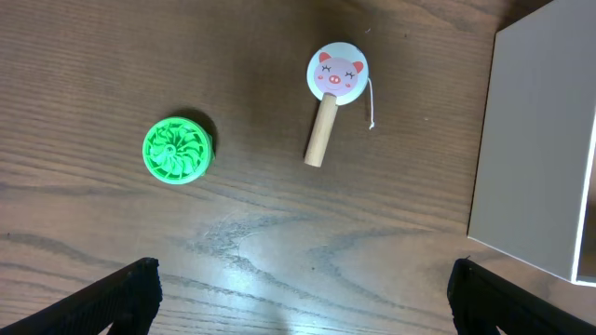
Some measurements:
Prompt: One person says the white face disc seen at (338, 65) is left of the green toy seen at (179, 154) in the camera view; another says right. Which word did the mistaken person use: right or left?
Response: left

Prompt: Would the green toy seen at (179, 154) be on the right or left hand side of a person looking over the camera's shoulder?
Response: left

